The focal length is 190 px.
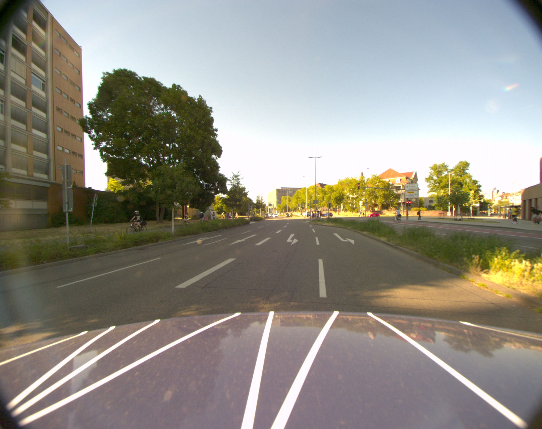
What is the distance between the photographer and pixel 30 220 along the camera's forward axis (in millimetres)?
18484

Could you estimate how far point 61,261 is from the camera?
7.15 metres

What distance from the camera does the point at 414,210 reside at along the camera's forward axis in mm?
77541

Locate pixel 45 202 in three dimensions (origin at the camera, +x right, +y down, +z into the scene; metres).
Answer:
(-23.92, -1.53, 20.04)

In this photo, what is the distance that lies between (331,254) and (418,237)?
5.12 m

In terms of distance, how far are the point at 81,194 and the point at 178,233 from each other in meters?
20.4

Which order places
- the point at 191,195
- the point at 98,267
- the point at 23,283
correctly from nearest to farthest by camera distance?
the point at 23,283 → the point at 98,267 → the point at 191,195

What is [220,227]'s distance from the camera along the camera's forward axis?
19595 millimetres

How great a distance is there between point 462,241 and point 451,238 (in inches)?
15.3

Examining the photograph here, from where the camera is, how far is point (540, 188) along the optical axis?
22.2m

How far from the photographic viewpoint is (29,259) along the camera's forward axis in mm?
6645

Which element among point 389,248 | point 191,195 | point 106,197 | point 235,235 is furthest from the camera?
point 106,197

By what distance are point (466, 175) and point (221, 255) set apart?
329 ft

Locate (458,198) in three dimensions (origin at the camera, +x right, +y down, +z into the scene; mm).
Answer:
(27832, -2687, 28493)

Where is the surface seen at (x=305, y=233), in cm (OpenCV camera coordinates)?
(275, 135, 1573)

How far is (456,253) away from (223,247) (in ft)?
30.2

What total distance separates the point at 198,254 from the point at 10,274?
5.54 metres

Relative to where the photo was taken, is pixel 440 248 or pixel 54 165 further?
pixel 54 165

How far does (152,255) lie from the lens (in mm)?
8636

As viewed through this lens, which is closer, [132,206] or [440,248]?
[440,248]

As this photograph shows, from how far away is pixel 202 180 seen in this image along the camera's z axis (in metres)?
27.1

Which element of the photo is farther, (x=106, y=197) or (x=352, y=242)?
(x=106, y=197)

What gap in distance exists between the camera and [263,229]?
2048cm
